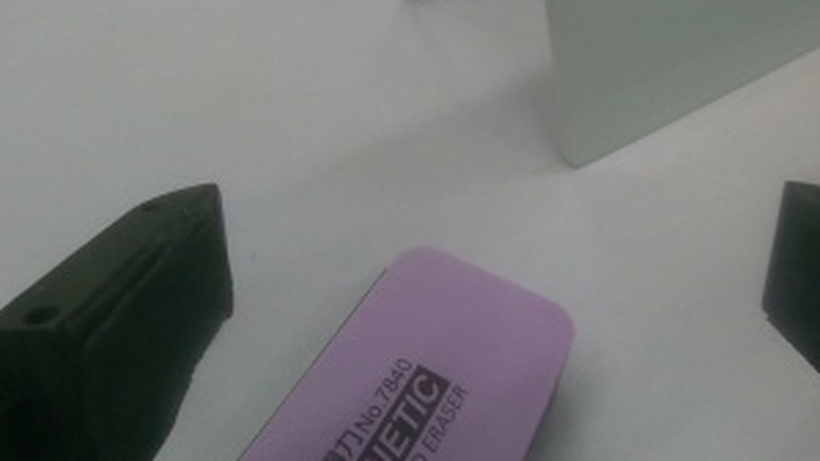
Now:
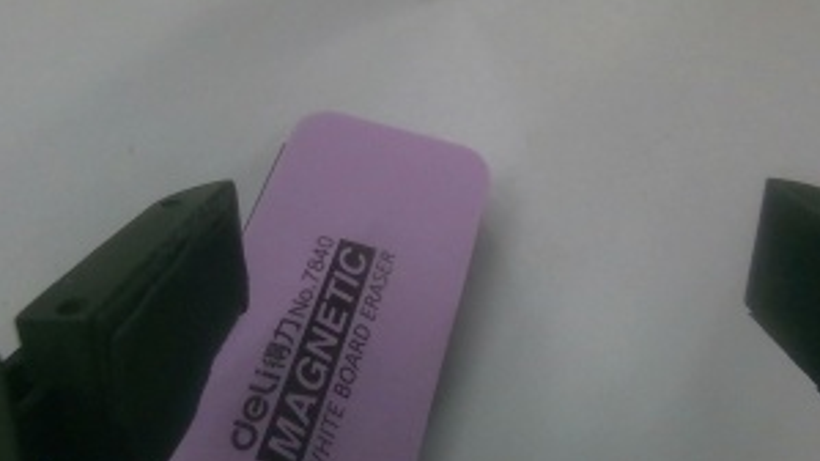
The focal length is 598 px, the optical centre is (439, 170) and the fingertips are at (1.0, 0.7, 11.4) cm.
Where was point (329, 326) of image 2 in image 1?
[389, 448]
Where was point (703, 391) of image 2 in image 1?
out of view
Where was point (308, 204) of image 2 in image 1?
[394, 327]
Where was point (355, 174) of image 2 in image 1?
[443, 307]
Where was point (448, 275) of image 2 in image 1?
[517, 422]
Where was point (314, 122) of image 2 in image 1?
[414, 255]
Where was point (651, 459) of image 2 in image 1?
out of view
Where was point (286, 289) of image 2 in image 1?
[357, 403]
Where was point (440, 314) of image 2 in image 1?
out of view
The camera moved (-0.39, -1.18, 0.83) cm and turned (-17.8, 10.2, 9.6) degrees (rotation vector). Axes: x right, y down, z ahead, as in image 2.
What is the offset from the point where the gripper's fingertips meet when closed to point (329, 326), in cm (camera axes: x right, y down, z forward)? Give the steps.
Match in image 1: (389, 448)
Lens distortion: small
Without the rotation = (389, 448) rotated by (17.8, -10.2, -9.6) degrees = (318, 262)
Shift in y = 262 - 326 = -64 px
Pixels from centre = 262 - 170 = 92 px
Depth = (focal length * move down - pixels from centre * move ahead) / shift = (598 * (-1.18) - 92 * 0.83) / (-64) = (-705.64 - 76.36) / (-64) = -782 / (-64) = 12.2 cm
Right of the camera = (x - centre x) * depth / focal length = (329 - 439) * 12.2 / 598 = -2.2 cm
Down from the camera = (y - centre y) * depth / focal length = (326 - 170) * 12.2 / 598 = 3.2 cm
From the fingertips = (right, down, depth) - fingertips = (-2.2, 3.2, 12.2) - (1.0, 0.7, 11.4) = (-3.2, 2.5, 0.8) cm
Between the fingers? no
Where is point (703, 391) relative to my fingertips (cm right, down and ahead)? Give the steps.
Match in image 1: out of view, so can't triangulate
Depth by eye ≈ 15.4 cm
Right of the camera = (x - centre x) * depth / focal length = (703 - 439) * 15.4 / 598 = 6.8 cm
Down from the camera = (y - centre y) * depth / focal length = (391 - 170) * 15.4 / 598 = 5.7 cm
From the fingertips = (right, down, depth) - fingertips = (6.8, 5.7, 15.4) - (1.0, 0.7, 11.4) = (5.8, 5.0, 4.0) cm
Between the fingers? no
